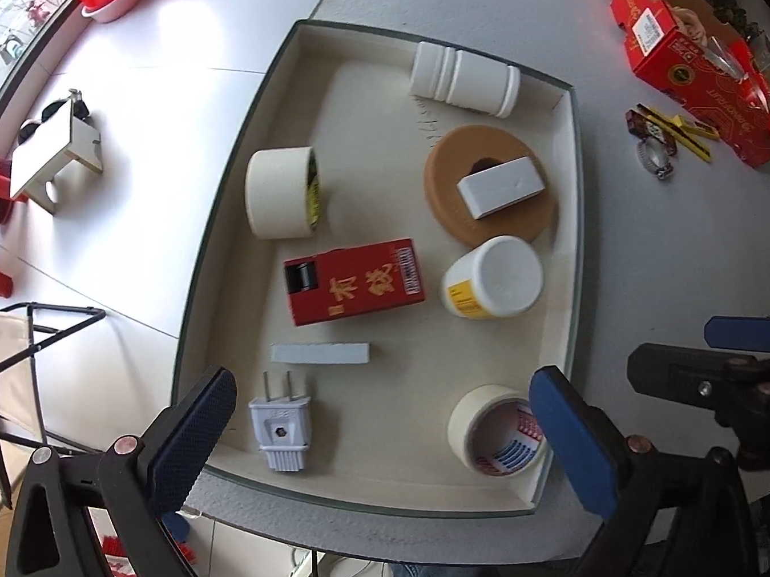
Q: For an observer opposite the camera and looking at it, does the grey plug appear to the left of the tape roll?
A: no
Q: Which way in the image should the grey plug be dragged so it ends up nearer the tape roll, left or right?
A: right
